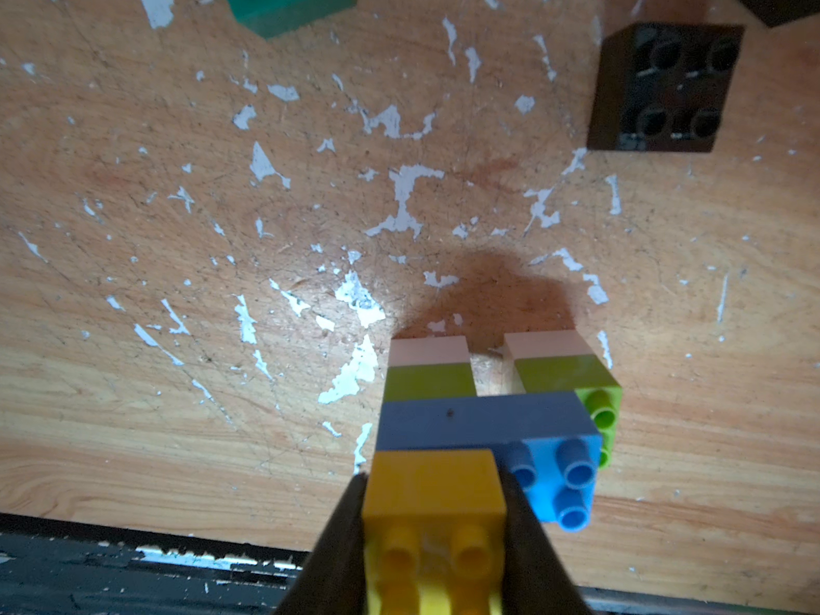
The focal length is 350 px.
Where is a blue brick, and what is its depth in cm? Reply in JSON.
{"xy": [540, 434], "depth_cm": 9.5}
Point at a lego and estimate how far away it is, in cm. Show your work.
Pixel: (432, 507)
Edges: (364, 532), (503, 532)
Size in the image = 503 - 364 = 139 px
True size ≈ 2.9 cm
Depth = focal length × true size / size in the image = 350 × 2.9 / 139 = 7.3 cm
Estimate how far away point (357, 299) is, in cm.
14.0
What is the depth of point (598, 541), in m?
0.193
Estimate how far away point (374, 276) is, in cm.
13.7
